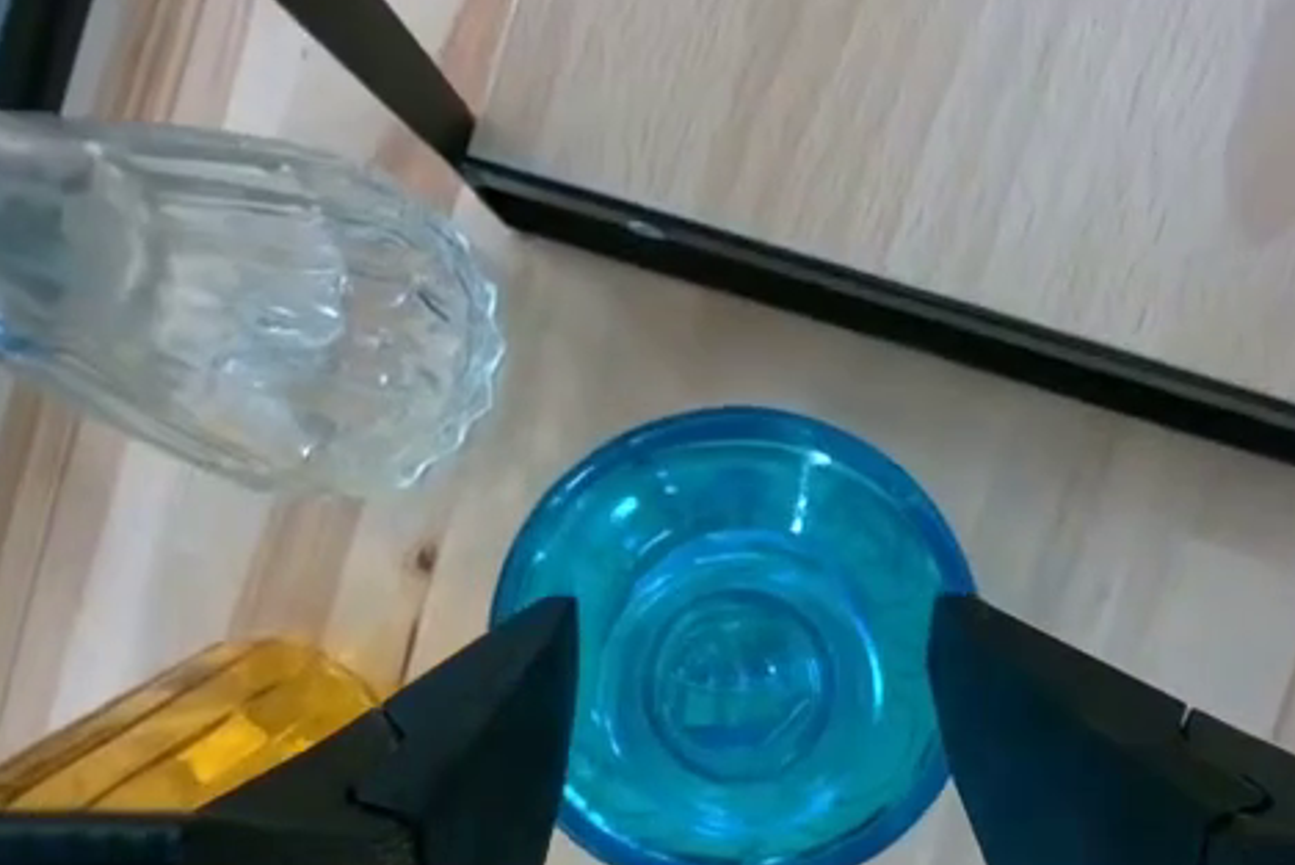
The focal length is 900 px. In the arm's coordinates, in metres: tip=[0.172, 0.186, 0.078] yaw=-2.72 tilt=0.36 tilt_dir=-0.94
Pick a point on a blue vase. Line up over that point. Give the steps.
Blue vase: pixel (735, 642)
Spot straight below the gripper: (766, 621)
Error right in the image: about -0.005 m
Error up in the image: about -0.003 m
Image right, in the arm's axes = (cos(yaw), sin(yaw)) = (cos(-2.72), sin(-2.72)) = (-0.912, -0.409)
Image up, in the arm's axes = (-sin(yaw), cos(yaw)) = (0.409, -0.912)
Move = error right * image right + error up * image up = -0.005 * (-0.912, -0.409) + (-0.003) * (0.409, -0.912) = (0.003, 0.005) m
Target = tip + move = (0.172, 0.186) + (0.003, 0.005) = (0.175, 0.191) m
Distance to move = sqrt(0.003^2 + 0.005^2) = 0.006 m
Lined up before moving (within 0.02 m)? 0.006 < 0.02, so yes
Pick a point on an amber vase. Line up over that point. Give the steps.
Amber vase: pixel (172, 728)
Spot straight below the gripper: (766, 621)
Error right in the image: about -0.104 m
Error up in the image: about -0.024 m
Image right, in the arm's axes = (cos(yaw), sin(yaw)) = (cos(-2.72), sin(-2.72)) = (-0.912, -0.409)
Image up, in the arm's axes = (-sin(yaw), cos(yaw)) = (0.409, -0.912)
Move = error right * image right + error up * image up = -0.104 * (-0.912, -0.409) + (-0.024) * (0.409, -0.912) = (0.085, 0.064) m
Target = tip + move = (0.172, 0.186) + (0.085, 0.064) = (0.257, 0.250) m
Distance to move = sqrt(0.085^2 + 0.064^2) = 0.106 m
Lined up before moving (within 0.02 m)? 0.106 >= 0.02, so no
